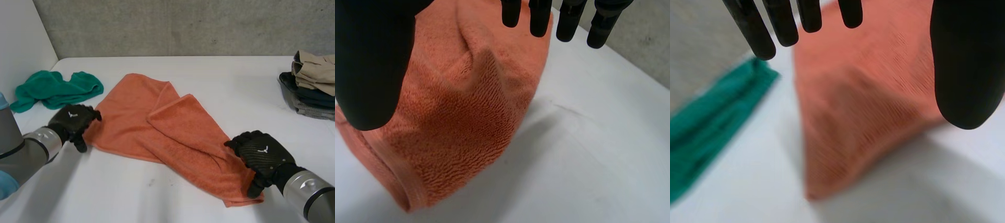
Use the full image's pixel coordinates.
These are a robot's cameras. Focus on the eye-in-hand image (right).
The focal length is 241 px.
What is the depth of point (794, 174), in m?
0.191
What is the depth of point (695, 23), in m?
0.536
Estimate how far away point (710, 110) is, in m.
0.279
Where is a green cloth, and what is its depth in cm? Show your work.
Position in the image: (695, 133)
Edge pixels: (679, 111), (723, 147)
Size in the image = sqrt((723 - 679)**2 + (147 - 111)**2) = 57 px
True size ~ 6.4 cm
Distance = focal length * true size / size in the image = 241 * 6.4 / 57 = 27.1 cm
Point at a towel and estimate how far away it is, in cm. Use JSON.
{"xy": [861, 84], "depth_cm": 22.7}
